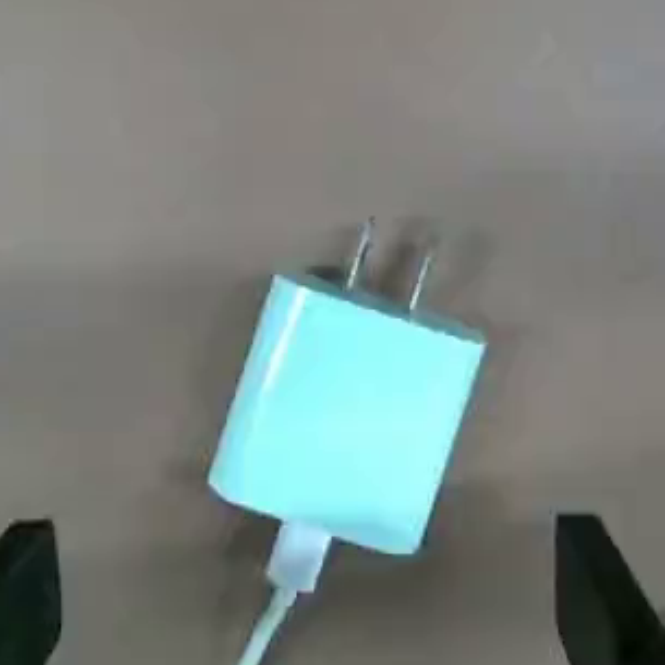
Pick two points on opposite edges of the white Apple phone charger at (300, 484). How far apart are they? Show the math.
Real size ≈ 4.0 cm
Endpoints: (215, 456), (423, 525)
Size in the image = √((423 − 215)² + (525 − 456)²) = 219 px
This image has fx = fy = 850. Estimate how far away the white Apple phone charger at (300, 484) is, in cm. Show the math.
Distance = focal length × real size / size in the image = 850 × 4.0 / 219 = 15.5 cm
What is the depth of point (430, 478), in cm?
15.3
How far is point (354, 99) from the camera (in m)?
0.179
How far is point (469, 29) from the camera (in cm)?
17.8
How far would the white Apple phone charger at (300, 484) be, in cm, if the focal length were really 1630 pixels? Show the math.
Distance = focal length × real size / size in the image = 1630 × 4.0 / 219 = 29.8 cm
